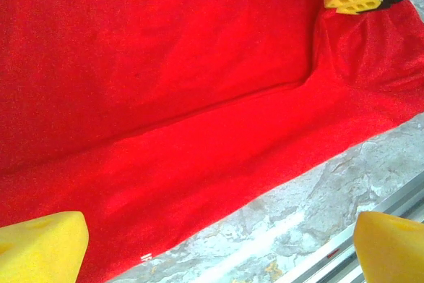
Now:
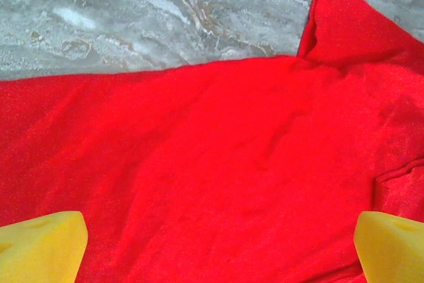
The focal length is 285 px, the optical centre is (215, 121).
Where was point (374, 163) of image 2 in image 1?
hidden
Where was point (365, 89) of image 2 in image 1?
out of view
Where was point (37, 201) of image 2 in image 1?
[40, 39]
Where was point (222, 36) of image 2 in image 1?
out of view
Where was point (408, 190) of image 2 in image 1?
[394, 31]
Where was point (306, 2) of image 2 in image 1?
out of view
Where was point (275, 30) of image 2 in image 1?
out of view
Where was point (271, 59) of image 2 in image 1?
out of view
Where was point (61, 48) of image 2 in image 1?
out of view
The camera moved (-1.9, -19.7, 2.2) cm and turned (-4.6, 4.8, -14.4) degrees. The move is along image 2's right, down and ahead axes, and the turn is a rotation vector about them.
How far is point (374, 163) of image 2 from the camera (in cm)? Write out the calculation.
Match in image 1: hidden, so can't triangulate
Depth ≈ 36.9 cm
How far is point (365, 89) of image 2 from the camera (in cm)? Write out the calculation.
Match in image 1: out of view, so can't triangulate
Depth ≈ 36.0 cm
